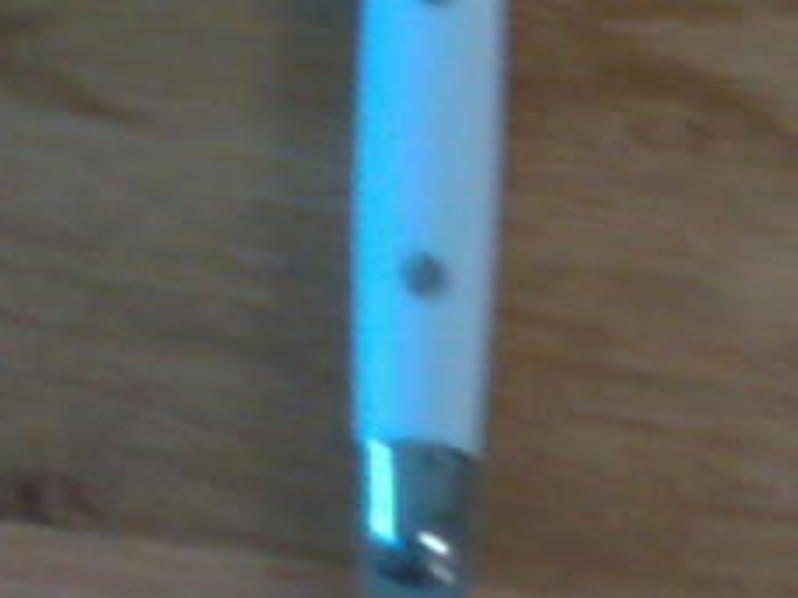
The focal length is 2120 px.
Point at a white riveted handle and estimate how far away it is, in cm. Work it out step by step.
Location: (428, 57)
Endpoints: (359, 137), (498, 143)
Span in pixels = √((498 − 359)² + (143 − 137)²) = 139 px
Real span ≈ 1.6 cm
Distance from the camera = focal length × real span ÷ span in pixels = 2120 × 1.6 ÷ 139 = 24.4 cm
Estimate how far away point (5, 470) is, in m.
0.255
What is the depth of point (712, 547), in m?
0.252
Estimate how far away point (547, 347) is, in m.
0.258
